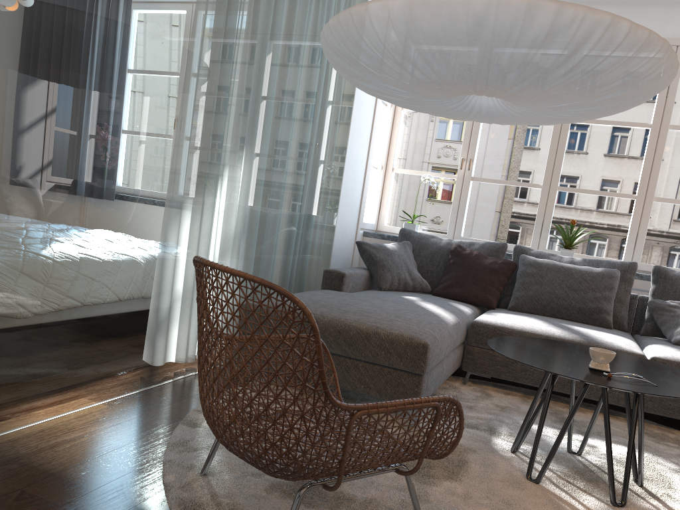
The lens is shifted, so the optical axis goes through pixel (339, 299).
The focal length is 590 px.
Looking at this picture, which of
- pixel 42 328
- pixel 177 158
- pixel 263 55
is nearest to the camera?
pixel 42 328

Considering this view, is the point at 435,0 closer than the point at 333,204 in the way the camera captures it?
Yes

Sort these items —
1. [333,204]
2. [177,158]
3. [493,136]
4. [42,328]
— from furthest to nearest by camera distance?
[493,136], [333,204], [177,158], [42,328]

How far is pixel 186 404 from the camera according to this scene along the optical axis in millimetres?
2518

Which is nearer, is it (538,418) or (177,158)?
(177,158)

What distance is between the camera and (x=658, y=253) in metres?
51.5

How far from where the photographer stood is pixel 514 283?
4.16 metres

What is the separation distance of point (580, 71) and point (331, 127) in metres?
2.14

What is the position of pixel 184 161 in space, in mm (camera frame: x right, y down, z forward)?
(-687, -609, 2590)

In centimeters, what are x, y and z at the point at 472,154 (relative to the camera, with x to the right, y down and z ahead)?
(110, -120, 487)

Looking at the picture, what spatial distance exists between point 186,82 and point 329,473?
5.96ft

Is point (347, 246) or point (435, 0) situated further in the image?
point (347, 246)

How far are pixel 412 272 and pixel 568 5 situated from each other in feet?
8.12

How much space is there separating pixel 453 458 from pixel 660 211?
56958 mm

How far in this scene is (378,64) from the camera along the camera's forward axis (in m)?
2.30

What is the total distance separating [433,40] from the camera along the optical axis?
6.62 feet

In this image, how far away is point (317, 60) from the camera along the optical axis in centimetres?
359

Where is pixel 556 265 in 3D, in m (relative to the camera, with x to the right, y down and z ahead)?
(1.47, -0.23, 3.99)

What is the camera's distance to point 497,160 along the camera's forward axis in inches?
2312

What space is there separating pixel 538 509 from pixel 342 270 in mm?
2094

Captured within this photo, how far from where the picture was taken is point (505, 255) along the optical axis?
428 cm

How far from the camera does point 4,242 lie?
1849mm

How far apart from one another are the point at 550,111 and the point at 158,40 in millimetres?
1621
